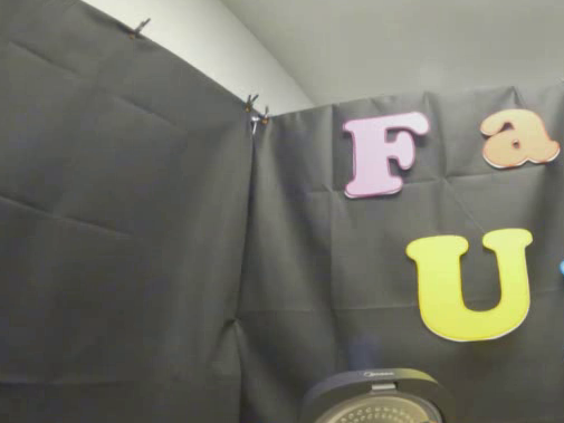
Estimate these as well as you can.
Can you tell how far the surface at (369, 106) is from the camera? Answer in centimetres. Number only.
118.6

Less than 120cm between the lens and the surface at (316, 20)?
no

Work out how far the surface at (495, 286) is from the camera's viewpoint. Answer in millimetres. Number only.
727

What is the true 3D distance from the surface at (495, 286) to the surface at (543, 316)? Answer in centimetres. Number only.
15.2

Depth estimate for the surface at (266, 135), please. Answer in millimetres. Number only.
1345

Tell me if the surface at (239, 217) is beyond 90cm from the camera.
yes

